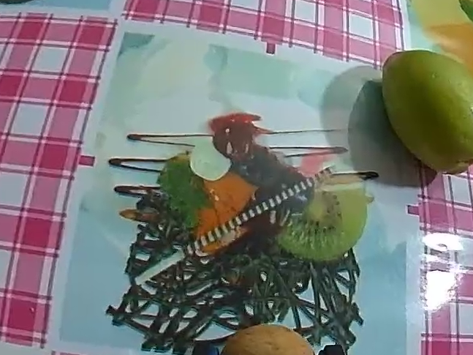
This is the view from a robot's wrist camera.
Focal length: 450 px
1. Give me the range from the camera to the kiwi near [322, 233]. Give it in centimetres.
15.2 centimetres.
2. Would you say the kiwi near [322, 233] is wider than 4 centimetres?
No.
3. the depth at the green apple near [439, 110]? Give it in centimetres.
14.2 centimetres.
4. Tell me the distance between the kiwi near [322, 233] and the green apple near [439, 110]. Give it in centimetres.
5.9 centimetres.
